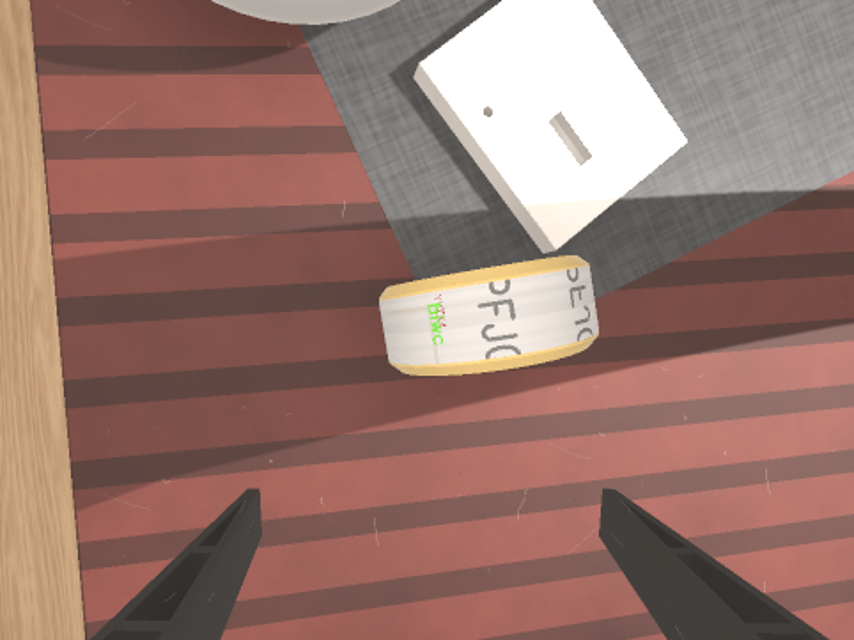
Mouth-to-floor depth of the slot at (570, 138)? 0.3 inches
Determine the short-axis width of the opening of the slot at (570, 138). 0.3 inches
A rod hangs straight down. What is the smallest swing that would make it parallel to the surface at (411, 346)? 30 degrees
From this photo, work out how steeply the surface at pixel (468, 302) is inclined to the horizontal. 25 degrees
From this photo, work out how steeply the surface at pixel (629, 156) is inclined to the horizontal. 0 degrees
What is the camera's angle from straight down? 13 degrees
